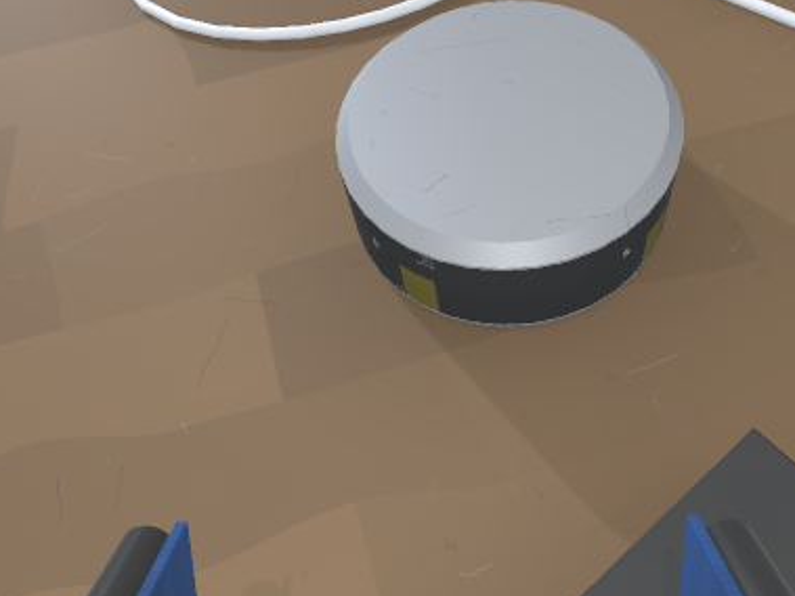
1. which direction should the robot hand go, and how much, to face the can at pixel [510, 160] straight on
Measure in centimeters.
Needs 1.7 cm to the right and 4.7 cm up to point at the can at pixel [510, 160].
2. the point at [431, 122] less than 20 cm from the end effector fingertips
Yes
3. How far to go forward till I'm level with the can at pixel [510, 160]? Measure in centimeters.
8.7 cm from the fingertips.
4. Along the gripper's forward direction, how far do the fingertips have left to the point at [693, 364]? Measure in centimeters.
About 8.0 cm.
5. How far should you strafe to line up with the point at [693, 364]? Measure in centimeters.
Roughly 6.3 cm to the right.
